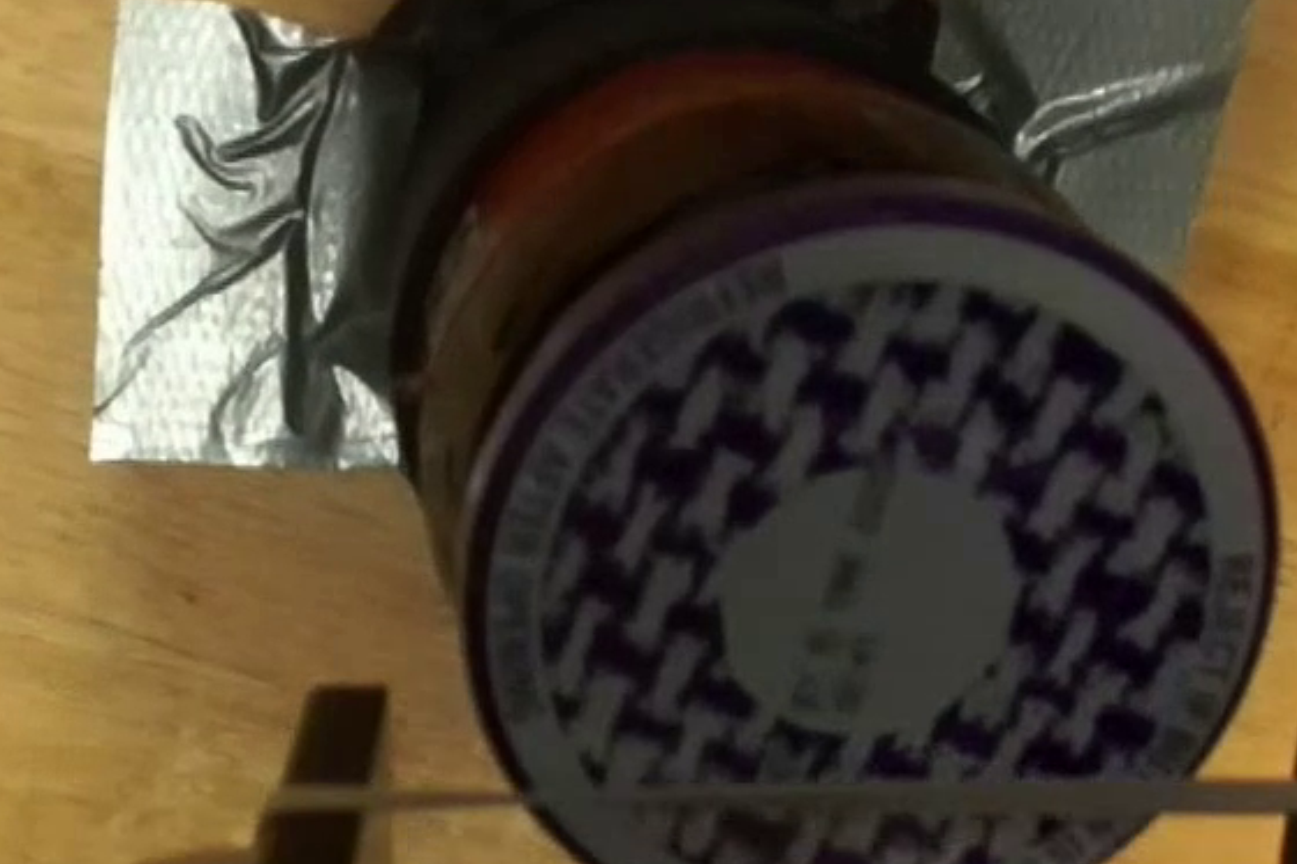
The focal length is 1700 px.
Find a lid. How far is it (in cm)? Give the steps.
Pixel: (874, 520)
Opposite edges: (470, 665), (1263, 456)
Size in pixels = sqrt((1263 - 470)^2 + (665 - 456)^2) = 820 px
True size ≈ 6.7 cm
Distance from the camera = focal length * true size / size in pixels = 1700 * 6.7 / 820 = 13.9 cm
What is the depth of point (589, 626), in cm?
14.0
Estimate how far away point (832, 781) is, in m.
0.147
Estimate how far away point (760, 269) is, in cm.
12.9
